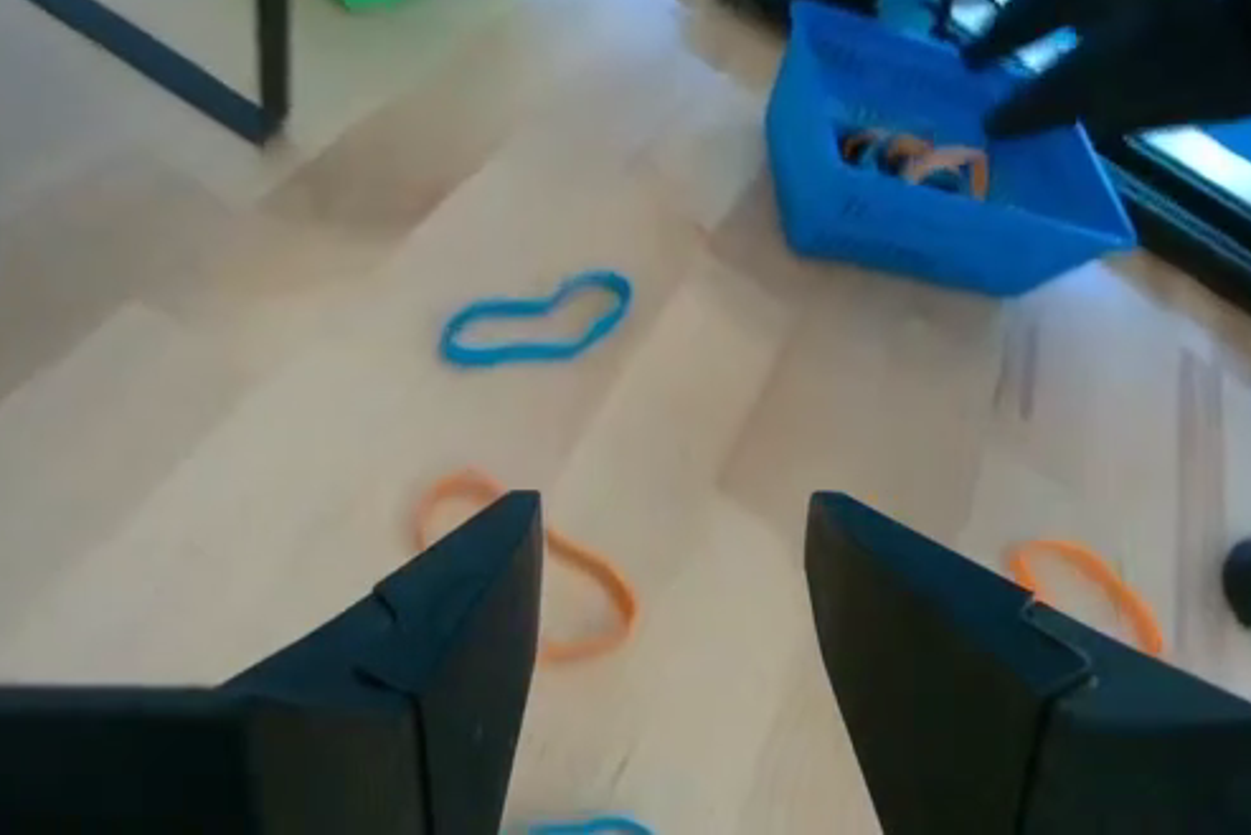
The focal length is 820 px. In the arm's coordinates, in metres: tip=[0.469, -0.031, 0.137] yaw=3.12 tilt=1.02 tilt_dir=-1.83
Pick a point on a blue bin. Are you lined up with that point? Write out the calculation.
Blue bin: at (869, 77)
Spot straight below the gripper: (455, 750)
Error right in the picture: about 0.161 m
Error up in the picture: about 0.306 m
Picture right, in the arm's axes = (cos(yaw), sin(yaw)) = (cos(3.12), sin(3.12)) = (-1.000, 0.022)
Picture up, in the arm's axes = (-sin(yaw), cos(yaw)) = (-0.022, -1.000)
Move = error right * picture right + error up * picture up = 0.161 * (-1.000, 0.022) + 0.306 * (-0.022, -1.000) = (-0.168, -0.302) m
Goal = tip + move = (0.469, -0.031) + (-0.168, -0.302) = (0.301, -0.333) m
Distance to move = sqrt((-0.168)^2 + (-0.302)^2) = 0.346 m
Lined up (within 0.02 m)? 0.346 >= 0.02, so no
